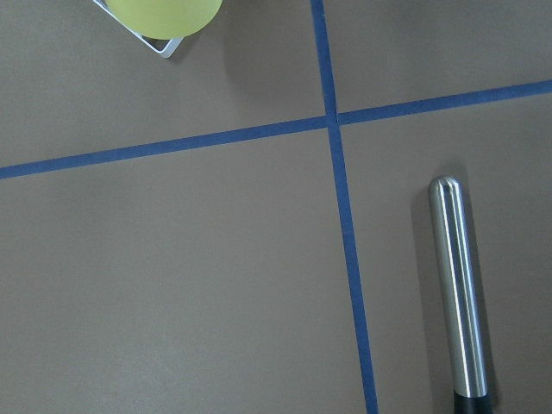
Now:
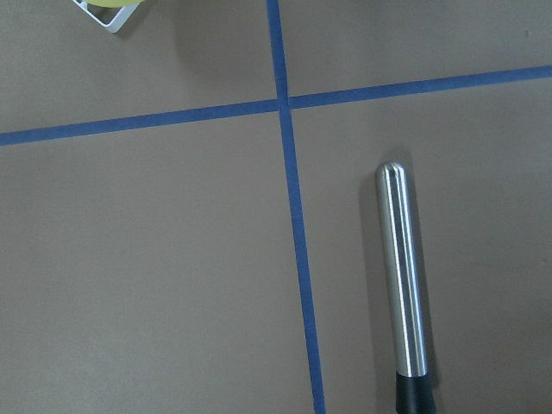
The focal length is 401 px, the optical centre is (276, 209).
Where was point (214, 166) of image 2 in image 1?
[264, 183]
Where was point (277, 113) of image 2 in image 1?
[325, 130]
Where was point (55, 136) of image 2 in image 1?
[114, 159]
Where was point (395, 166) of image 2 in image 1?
[449, 181]
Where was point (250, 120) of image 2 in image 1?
[299, 137]
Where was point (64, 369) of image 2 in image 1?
[124, 380]
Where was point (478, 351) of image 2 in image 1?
[540, 370]
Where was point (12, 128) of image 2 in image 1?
[75, 152]
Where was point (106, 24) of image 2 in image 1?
[160, 50]
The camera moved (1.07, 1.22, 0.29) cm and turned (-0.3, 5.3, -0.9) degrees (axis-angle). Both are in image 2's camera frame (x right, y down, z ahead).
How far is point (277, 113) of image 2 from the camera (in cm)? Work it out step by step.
Same point in image 1: (325, 130)
Lens distortion: small
With the camera's turn undone = (325, 130) rotated by (0.3, -5.3, 0.9) degrees = (289, 129)
Parallax in y = 129 - 113 = 16 px
Pixels from centre = 129 - 209 = -80 px
Depth = (focal length * move down - pixels from centre * move ahead) / parallax = (401 * 1.22 - (-80) * 0.29) / 16 = (489.22 - (-23.2)) / 16 = 512.42 / 16 = 32.0 cm
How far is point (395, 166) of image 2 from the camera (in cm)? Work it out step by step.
Same point in image 1: (449, 181)
Lens distortion: small
With the camera's turn undone = (449, 181) rotated by (0.3, -5.3, 0.9) degrees = (407, 182)
Parallax in y = 182 - 166 = 16 px
Pixels from centre = 182 - 209 = -27 px
Depth = (focal length * move down - pixels from centre * move ahead) / parallax = (401 * 1.22 - (-27) * 0.29) / 16 = (489.22 - (-7.83)) / 16 = 497.05 / 16 = 31.1 cm
